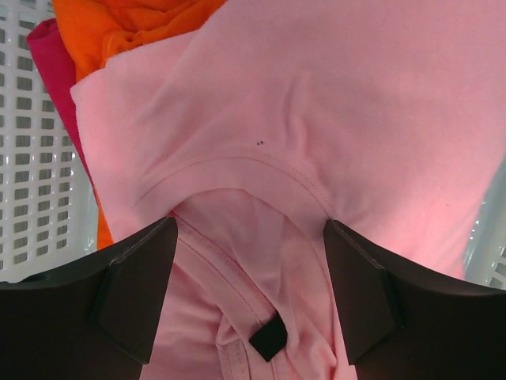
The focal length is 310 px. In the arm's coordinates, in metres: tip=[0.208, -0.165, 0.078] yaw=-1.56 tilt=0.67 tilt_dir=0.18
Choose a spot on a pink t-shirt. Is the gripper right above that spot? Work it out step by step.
Pink t-shirt: at (356, 118)
Where the gripper would land: (248, 226)
Error right in the image ≈ 0.047 m
Error up in the image ≈ 0.052 m
Image right, in the arm's axes = (cos(yaw), sin(yaw)) = (cos(-1.56), sin(-1.56)) = (0.011, -1.000)
Image up, in the arm's axes = (-sin(yaw), cos(yaw)) = (1.000, 0.011)
Move = error right × image right + error up × image up = 0.047 × (0.011, -1.000) + 0.052 × (1.000, 0.011) = (0.053, -0.046) m
Goal = tip + move = (0.208, -0.165) + (0.053, -0.046) = (0.261, -0.211) m
Length of the move = √(0.053² + (-0.046)²) = 0.070 m
Lined up (within 0.02 m)? 0.070 ≥ 0.02, so no
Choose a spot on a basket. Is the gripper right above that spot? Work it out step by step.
Basket: at (32, 158)
Where the gripper would land: (248, 226)
Error right in the image ≈ -0.130 m
Error up in the image ≈ 0.028 m
Image right, in the arm's axes = (cos(yaw), sin(yaw)) = (cos(-1.56), sin(-1.56)) = (0.011, -1.000)
Image up, in the arm's axes = (-sin(yaw), cos(yaw)) = (1.000, 0.011)
Move = error right × image right + error up × image up = -0.130 × (0.011, -1.000) + 0.028 × (1.000, 0.011) = (0.027, 0.130) m
Goal = tip + move = (0.208, -0.165) + (0.027, 0.130) = (0.235, -0.035) m
Length of the move = √(0.027² + 0.130²) = 0.133 m
Lined up (within 0.02 m)? 0.133 ≥ 0.02, so no
